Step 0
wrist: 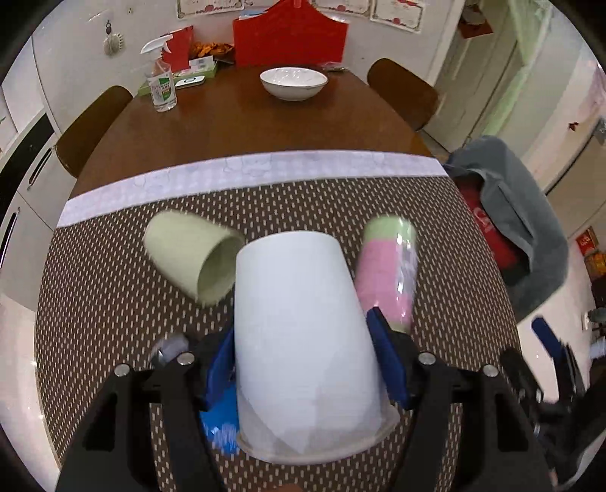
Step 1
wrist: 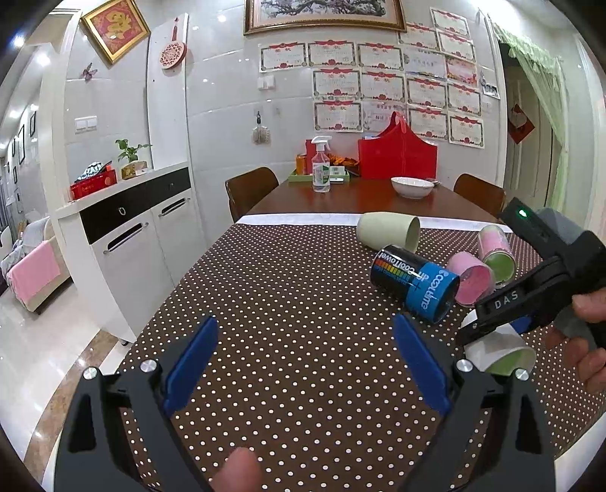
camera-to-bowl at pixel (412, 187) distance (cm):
73.4
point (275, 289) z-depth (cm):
33.9
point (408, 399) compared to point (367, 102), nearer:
point (408, 399)
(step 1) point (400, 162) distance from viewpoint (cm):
104.5
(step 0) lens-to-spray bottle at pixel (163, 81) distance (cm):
38.2
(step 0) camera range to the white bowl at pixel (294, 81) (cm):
51.2
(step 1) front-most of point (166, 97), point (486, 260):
point (486, 260)
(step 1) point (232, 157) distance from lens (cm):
133.8
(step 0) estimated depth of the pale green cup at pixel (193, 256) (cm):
19.3
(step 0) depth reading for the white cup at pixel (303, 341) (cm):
8.3
